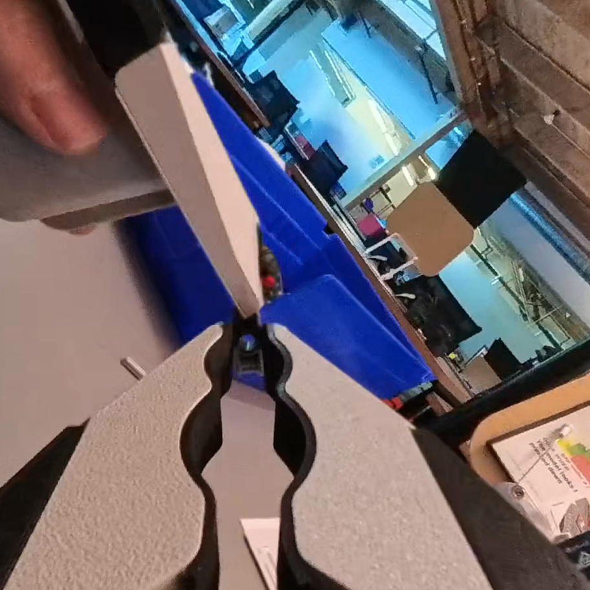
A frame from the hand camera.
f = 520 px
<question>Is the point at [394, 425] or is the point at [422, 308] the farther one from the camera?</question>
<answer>point at [422, 308]</answer>
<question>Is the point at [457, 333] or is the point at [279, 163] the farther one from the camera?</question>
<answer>point at [457, 333]</answer>
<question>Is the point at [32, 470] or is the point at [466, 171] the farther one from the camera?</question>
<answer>point at [466, 171]</answer>
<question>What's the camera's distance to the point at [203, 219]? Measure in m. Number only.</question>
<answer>0.127</answer>
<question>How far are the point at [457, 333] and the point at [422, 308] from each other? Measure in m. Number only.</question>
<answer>0.737</answer>
